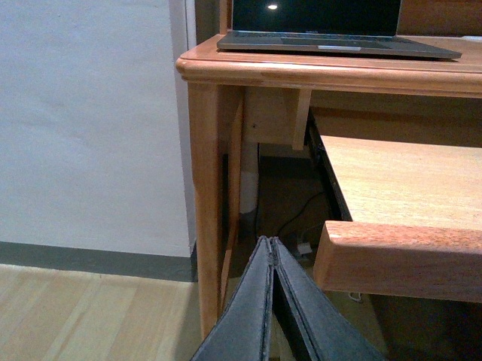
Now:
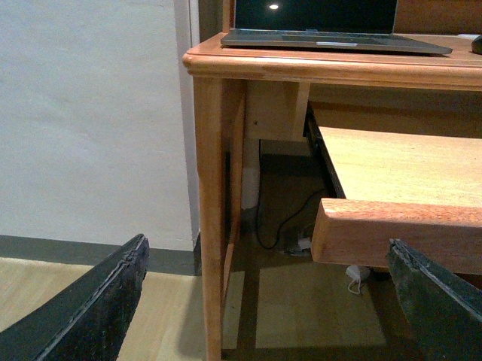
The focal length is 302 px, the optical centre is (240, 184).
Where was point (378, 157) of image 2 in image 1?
[384, 170]
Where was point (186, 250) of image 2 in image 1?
[183, 256]
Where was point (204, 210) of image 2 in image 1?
[200, 221]
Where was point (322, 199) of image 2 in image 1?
[326, 222]
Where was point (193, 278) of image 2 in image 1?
[190, 285]
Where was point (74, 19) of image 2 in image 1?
[66, 20]
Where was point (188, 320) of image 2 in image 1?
[185, 329]
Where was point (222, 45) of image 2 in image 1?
[218, 49]
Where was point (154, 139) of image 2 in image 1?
[150, 144]
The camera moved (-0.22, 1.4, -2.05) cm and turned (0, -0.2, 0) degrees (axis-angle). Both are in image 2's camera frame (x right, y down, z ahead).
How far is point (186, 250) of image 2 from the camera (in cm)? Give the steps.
In image 1: (183, 256)
Lens distortion: small
With the camera's turn undone = (183, 256) rotated by (0, 0.2, 0) degrees = (184, 256)
Shift in y = 256 - 250 = 6 px, too small to triangulate
Estimated depth: about 94.1 cm
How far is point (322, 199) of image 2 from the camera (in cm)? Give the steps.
In image 1: (326, 222)
Lens distortion: small
With the camera's turn undone = (326, 222) rotated by (0, 0.2, 0) degrees = (327, 222)
Shift in y = 222 - 199 = 23 px
Pixels from centre = 222 - 184 = 38 px
Depth = (focal length * move down - pixels from centre * move ahead) / shift = (302 * 1.4 - 38 * (-2.05)) / 23 = (422.8 - (-77.9)) / 23 = 500.7 / 23 = 21.8 cm
